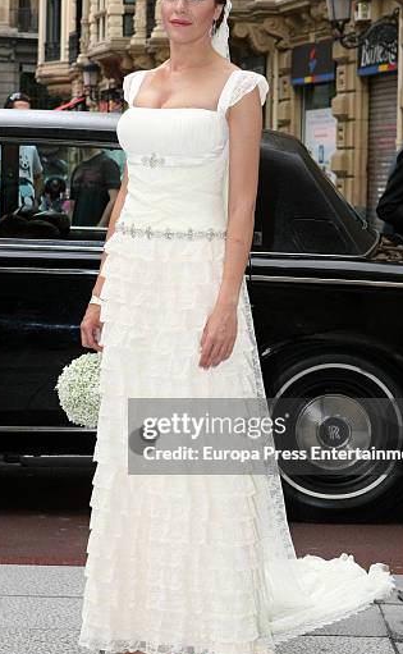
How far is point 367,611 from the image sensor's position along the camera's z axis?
5694mm

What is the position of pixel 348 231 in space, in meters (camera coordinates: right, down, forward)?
(0.67, -0.44, 7.61)

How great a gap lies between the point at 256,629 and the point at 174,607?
247 millimetres

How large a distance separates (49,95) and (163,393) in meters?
64.2

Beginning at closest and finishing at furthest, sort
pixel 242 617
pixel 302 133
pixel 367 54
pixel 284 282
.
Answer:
pixel 242 617, pixel 284 282, pixel 367 54, pixel 302 133

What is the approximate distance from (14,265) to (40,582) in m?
1.90

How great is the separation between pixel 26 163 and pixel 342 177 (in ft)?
71.3

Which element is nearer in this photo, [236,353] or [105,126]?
[236,353]

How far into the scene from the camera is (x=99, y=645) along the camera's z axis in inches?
191

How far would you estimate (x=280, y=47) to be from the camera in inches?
1325

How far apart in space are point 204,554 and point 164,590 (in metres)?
0.15

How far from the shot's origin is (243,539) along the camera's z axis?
15.8 ft

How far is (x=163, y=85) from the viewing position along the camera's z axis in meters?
4.83

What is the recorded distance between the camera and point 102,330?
4943 mm

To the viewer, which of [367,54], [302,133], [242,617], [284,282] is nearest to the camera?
[242,617]

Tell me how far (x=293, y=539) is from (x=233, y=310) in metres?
2.77

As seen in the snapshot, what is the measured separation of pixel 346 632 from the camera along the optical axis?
5.39 meters

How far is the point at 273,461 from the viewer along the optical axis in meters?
5.09

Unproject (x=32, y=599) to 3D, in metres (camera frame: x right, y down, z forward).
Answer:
(-0.58, 0.94, 5.73)

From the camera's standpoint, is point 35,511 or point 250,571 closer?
point 250,571

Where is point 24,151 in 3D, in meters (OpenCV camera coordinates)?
(-0.81, -0.81, 7.66)

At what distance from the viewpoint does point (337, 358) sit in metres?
7.53

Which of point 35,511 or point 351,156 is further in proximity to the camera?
point 351,156
